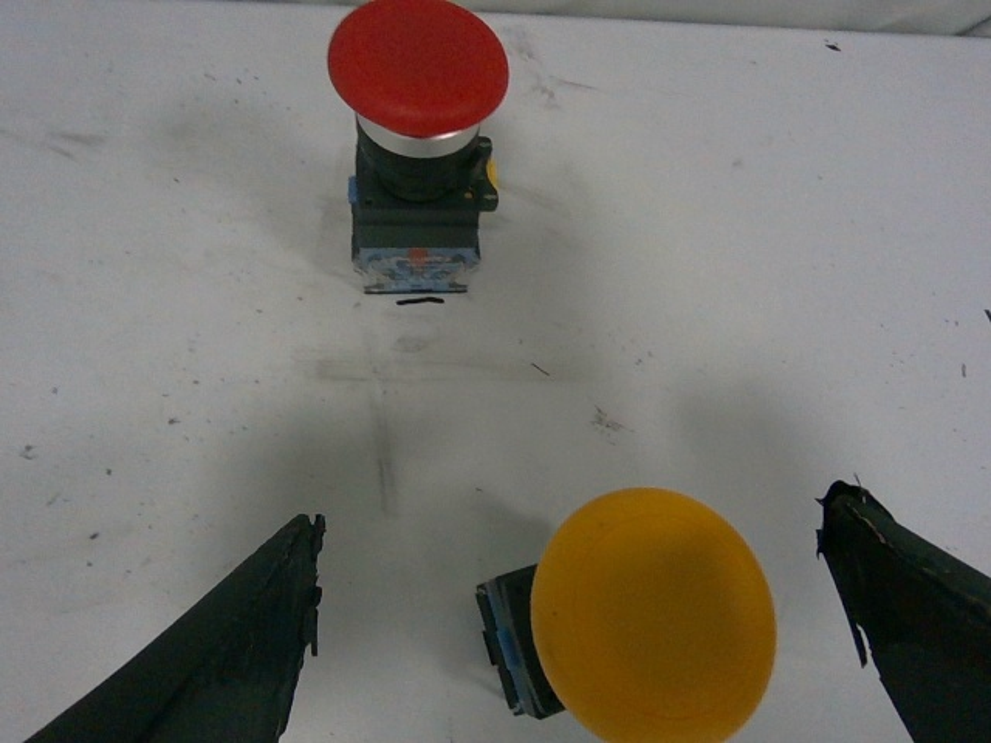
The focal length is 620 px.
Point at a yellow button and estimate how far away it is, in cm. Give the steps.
Position in the image: (651, 610)
Edge pixels: (531, 615), (774, 615)
Apparent size = 774 − 531 = 243 px
True size ≈ 3.7 cm
Depth = focal length × true size / apparent size = 620 × 3.7 / 243 = 9.4 cm
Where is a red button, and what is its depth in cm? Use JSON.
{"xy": [415, 62], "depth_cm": 13.0}
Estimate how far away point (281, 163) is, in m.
0.20
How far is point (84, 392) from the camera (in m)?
0.17
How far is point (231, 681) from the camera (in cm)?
7.4
